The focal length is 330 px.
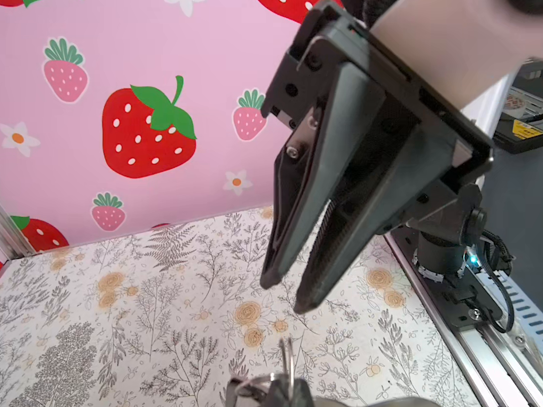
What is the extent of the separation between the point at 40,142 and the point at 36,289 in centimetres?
25.0

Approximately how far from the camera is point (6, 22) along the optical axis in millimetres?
537

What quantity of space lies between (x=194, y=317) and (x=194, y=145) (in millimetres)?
316

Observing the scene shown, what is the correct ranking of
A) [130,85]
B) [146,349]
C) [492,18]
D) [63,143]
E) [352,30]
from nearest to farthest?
[492,18]
[352,30]
[146,349]
[130,85]
[63,143]

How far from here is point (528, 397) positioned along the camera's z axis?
0.335 metres

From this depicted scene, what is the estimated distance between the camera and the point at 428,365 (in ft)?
1.246

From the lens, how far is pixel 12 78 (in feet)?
1.896

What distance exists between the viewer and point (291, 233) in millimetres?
111

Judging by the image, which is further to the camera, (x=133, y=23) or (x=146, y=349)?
(x=133, y=23)

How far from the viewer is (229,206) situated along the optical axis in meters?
0.746

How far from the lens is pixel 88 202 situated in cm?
71.1

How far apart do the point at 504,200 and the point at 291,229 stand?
62.0 cm

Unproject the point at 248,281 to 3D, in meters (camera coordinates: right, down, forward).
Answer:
(-0.036, 0.118, 0.533)

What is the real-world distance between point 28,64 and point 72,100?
7.5 cm

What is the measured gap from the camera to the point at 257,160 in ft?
2.277

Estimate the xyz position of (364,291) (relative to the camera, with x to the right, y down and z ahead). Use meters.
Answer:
(0.138, 0.122, 0.479)

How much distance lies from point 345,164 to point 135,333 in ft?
1.573

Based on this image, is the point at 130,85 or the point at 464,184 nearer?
the point at 464,184

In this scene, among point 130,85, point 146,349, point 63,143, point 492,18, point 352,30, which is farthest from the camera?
point 63,143

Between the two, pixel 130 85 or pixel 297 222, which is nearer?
pixel 297 222

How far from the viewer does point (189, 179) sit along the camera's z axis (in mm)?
704

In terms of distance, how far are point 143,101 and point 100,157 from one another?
141 millimetres

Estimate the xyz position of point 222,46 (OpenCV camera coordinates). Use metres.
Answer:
(-0.083, -0.252, 0.578)
